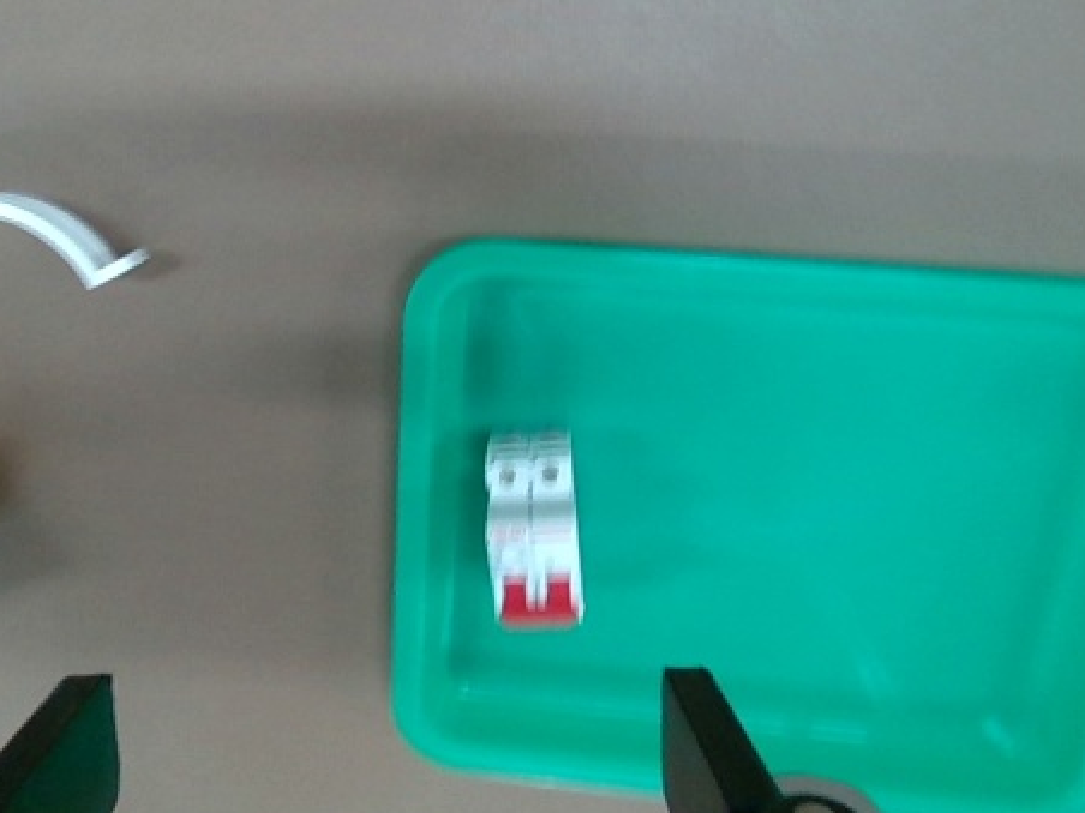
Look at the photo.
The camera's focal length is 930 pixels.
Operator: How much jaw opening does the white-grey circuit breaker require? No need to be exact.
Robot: 4 cm.
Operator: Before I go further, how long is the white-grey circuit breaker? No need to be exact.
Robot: 8 cm.
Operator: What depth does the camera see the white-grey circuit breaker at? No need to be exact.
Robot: 37 cm.
